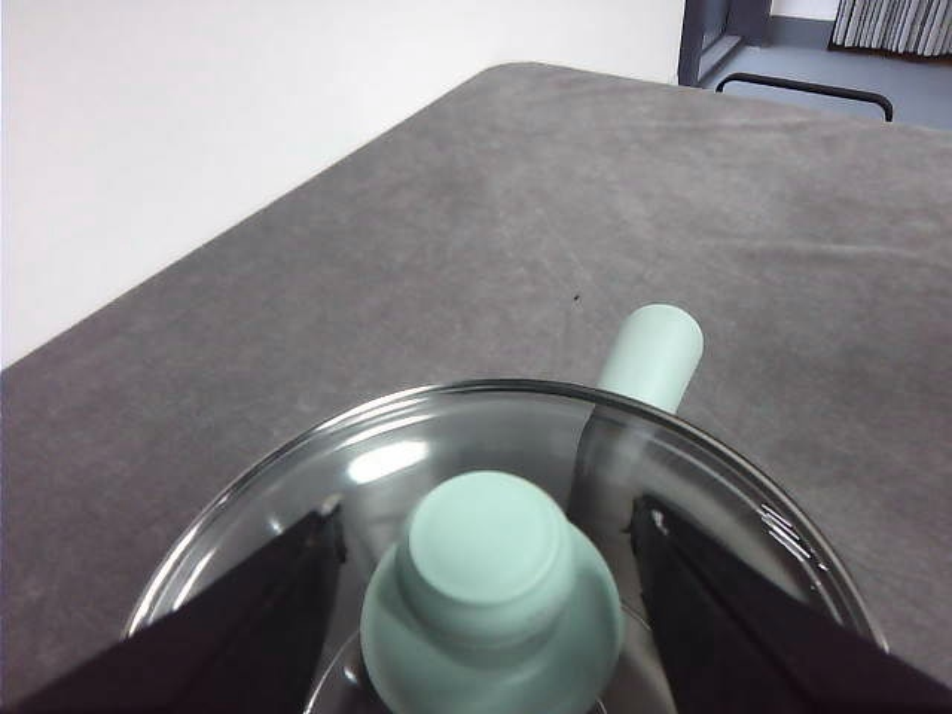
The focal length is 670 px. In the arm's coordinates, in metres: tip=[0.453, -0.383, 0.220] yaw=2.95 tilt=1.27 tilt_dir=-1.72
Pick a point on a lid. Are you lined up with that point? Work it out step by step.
Lid: at (597, 449)
Going straight down, the gripper lands at: (492, 520)
Error right in the image ~ 0.024 m
Error up in the image ~ 0.058 m
Image right, in the arm's axes = (cos(yaw), sin(yaw)) = (cos(2.95), sin(2.95)) = (-0.982, 0.190)
Image up, in the arm's axes = (-sin(yaw), cos(yaw)) = (-0.190, -0.982)
Move = error right * image right + error up * image up = 0.024 * (-0.982, 0.190) + 0.058 * (-0.190, -0.982) = (-0.035, -0.052) m
Target = tip + move = (0.453, -0.383) + (-0.035, -0.052) = (0.418, -0.435) m
Distance to move = sqrt((-0.035)**2 + (-0.052)**2) = 0.063 m
Lined up (within 0.02 m)? 0.063 >= 0.02, so no
